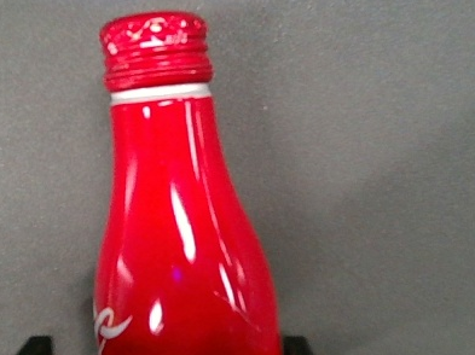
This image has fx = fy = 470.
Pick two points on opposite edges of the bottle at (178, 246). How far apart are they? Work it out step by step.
Actual size ~ 4.2 cm
Edges: (100, 247), (260, 245)
Apparent size = sqrt((260 - 100)**2 + (247 - 245)**2) = 160 px
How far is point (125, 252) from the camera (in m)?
0.114
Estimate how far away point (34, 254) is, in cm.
15.7
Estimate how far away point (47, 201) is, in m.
0.154
